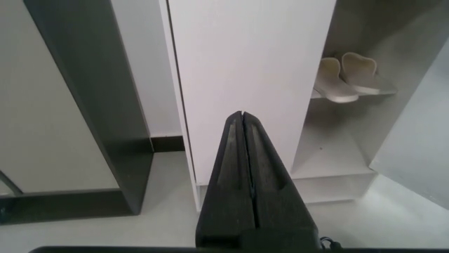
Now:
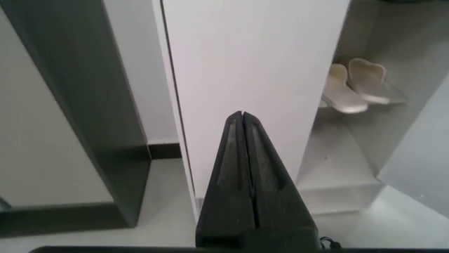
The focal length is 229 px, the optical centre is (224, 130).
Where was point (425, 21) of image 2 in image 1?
[412, 16]
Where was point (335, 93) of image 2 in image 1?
[328, 85]
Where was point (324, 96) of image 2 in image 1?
[317, 87]
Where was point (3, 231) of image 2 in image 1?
[15, 217]
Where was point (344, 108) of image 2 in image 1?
[336, 98]
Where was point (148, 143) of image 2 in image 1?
[151, 136]
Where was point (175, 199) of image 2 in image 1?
[176, 189]
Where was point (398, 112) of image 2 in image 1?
[389, 103]
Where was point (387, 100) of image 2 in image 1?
[377, 91]
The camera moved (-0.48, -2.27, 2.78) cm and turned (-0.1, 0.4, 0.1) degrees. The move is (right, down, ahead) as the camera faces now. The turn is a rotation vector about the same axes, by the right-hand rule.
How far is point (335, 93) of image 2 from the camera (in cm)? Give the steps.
Same point in image 1: (328, 85)
Lens distortion: small
With the camera's turn undone = (328, 85) rotated by (0.1, -0.4, -0.1) degrees = (326, 85)
Shift in x = 326 - 335 = -9 px, too small to triangulate
Estimated depth: about 45.1 cm
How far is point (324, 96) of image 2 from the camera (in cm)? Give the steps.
Same point in image 1: (317, 87)
Lens distortion: small
With the camera's turn undone = (317, 87) rotated by (0.1, -0.4, -0.1) degrees = (315, 87)
Shift in x = 315 - 324 = -9 px, too small to triangulate
Estimated depth: about 45.2 cm
